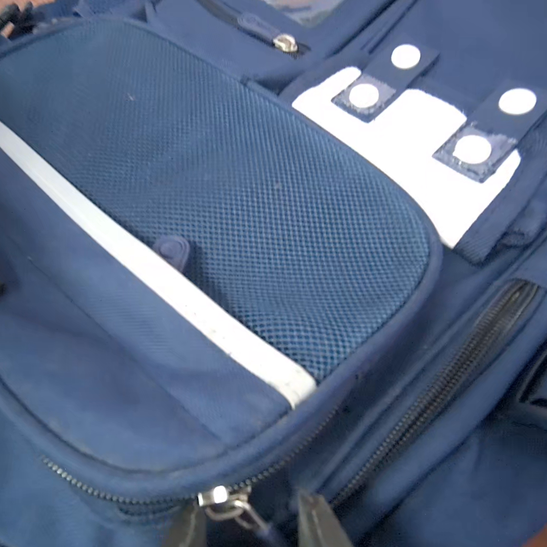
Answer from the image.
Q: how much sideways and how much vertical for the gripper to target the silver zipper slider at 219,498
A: 0.2 cm left, 0.4 cm up.
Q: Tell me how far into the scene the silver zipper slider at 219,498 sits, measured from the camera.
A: 9.5 cm.
